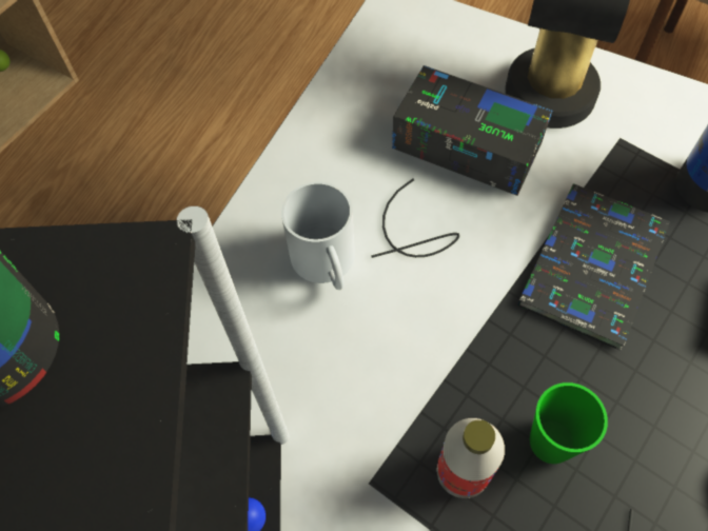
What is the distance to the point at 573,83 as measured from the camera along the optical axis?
3.298 ft

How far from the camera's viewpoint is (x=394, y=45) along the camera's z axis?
1129 millimetres

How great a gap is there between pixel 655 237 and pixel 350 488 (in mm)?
499

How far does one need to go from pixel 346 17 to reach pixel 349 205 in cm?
141.5

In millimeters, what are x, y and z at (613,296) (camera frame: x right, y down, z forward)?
(320, 38, 899)

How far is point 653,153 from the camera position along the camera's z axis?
3.352 feet

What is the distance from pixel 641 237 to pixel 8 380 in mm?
792

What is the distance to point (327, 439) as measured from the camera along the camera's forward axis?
2.760ft

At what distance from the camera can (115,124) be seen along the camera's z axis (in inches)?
77.13

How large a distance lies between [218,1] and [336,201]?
1489mm

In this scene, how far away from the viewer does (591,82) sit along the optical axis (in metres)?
1.040

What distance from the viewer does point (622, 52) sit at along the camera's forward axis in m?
2.045

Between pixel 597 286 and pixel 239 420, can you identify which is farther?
pixel 597 286

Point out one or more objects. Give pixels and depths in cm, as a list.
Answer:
- mug (319, 221): 95.8 cm
- cup (567, 423): 82.7 cm

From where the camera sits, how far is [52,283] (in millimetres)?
416

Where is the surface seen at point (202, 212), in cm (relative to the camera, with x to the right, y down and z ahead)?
(-8.9, -3.1, 43.7)
